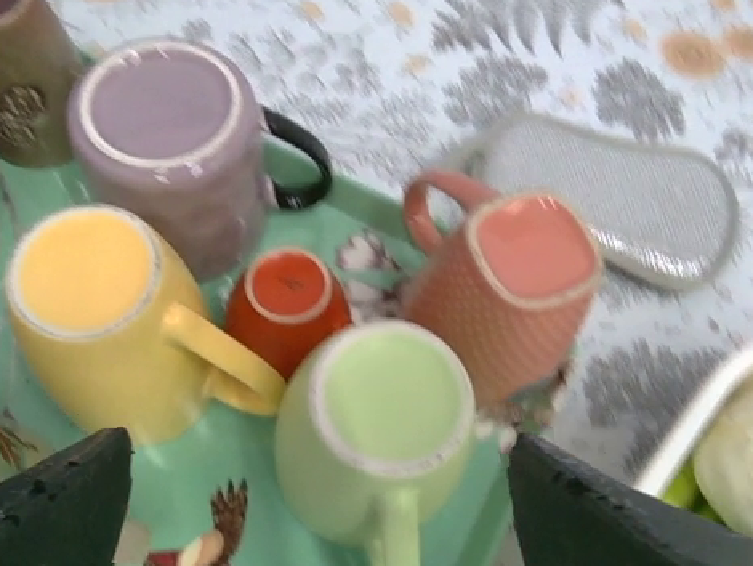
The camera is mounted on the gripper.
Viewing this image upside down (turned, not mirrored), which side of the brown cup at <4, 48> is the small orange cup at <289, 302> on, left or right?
left

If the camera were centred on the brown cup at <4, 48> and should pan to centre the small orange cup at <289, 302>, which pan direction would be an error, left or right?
left

